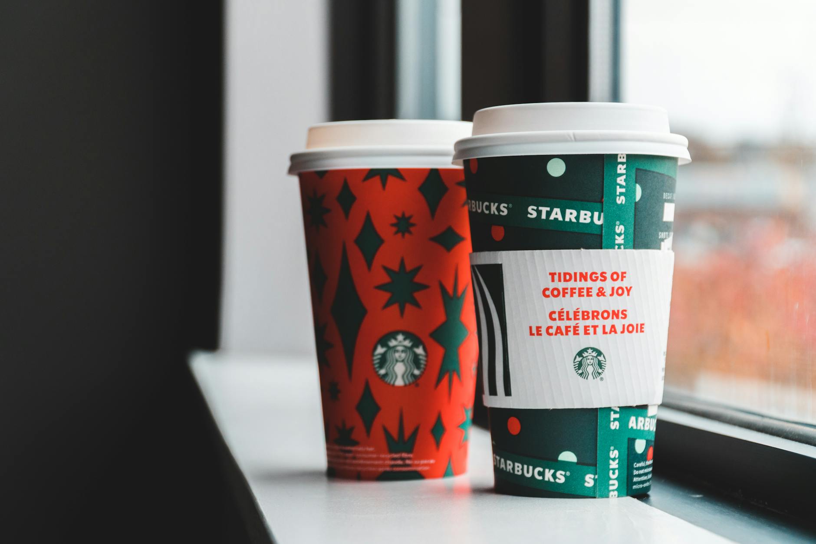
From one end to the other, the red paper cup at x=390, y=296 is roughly 0.15m.
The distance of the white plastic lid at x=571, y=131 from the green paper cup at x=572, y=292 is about 0.06m.
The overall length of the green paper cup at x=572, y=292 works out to 0.15m.
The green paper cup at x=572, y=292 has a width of 0.08m.
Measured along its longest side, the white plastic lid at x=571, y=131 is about 0.09m.
